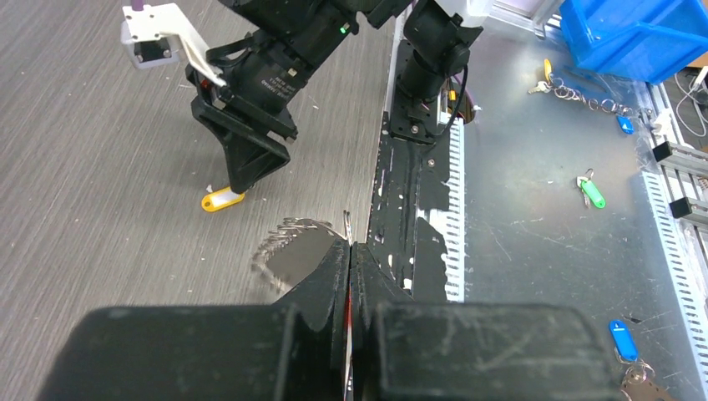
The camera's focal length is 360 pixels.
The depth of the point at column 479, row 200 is 50.2 cm.
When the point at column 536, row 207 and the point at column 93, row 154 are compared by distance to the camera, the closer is the point at column 93, row 154.
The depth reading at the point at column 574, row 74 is 68.8 cm.
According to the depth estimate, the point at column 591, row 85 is 68.6 cm from the camera.
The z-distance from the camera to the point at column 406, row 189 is 48.1 cm.
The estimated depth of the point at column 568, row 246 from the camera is 50.5 cm.
